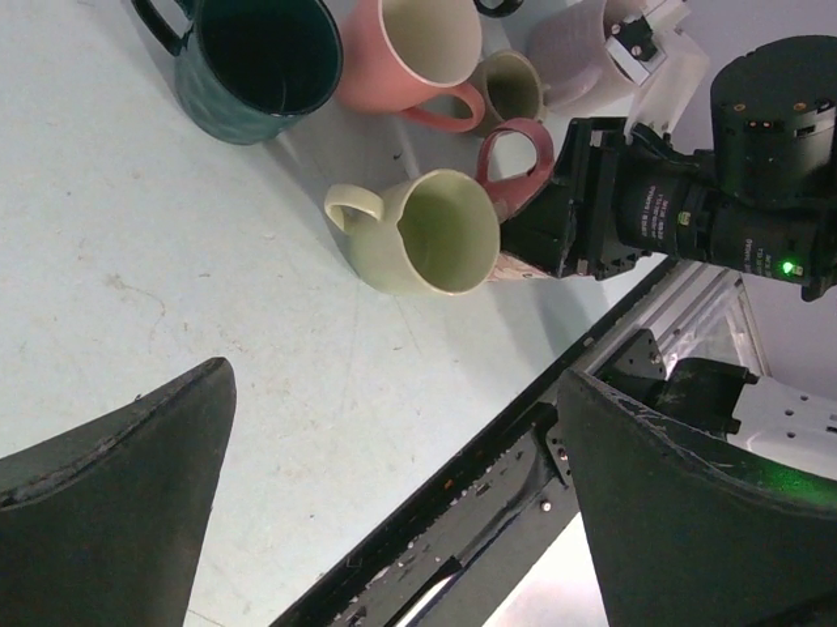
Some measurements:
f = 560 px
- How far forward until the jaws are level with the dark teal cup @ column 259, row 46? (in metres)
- roughly 0.305 m
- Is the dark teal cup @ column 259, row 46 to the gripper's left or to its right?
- left
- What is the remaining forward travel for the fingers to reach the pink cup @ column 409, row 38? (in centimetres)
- roughly 33.3 cm
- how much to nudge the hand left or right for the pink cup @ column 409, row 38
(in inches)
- right: 0.4 in
